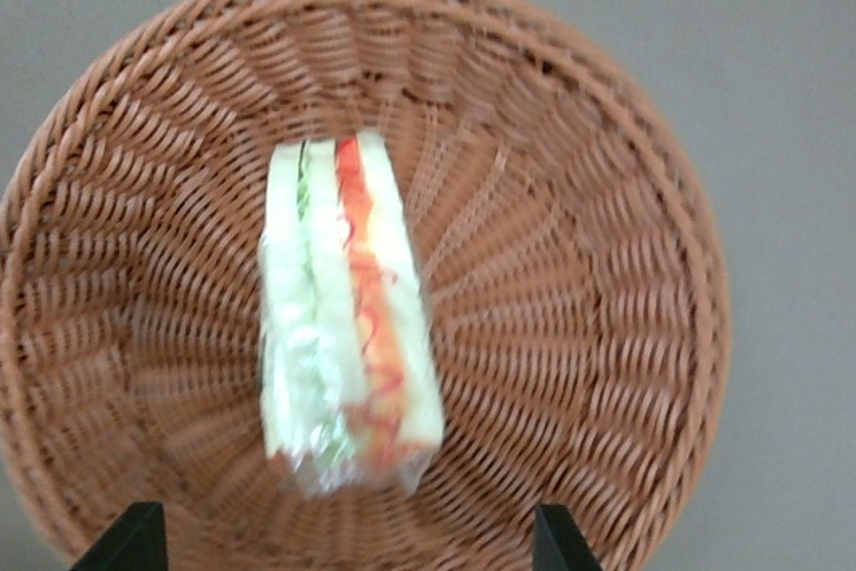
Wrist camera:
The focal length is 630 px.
The estimated depth of the sandwich from the camera is 19 centimetres.
Taking depth into account, the basket located at (606,241) and the sandwich located at (345,321) are 14 centimetres apart.
The distance between the lens and the basket is 27 centimetres.
The breadth of the sandwich is about 5 centimetres.
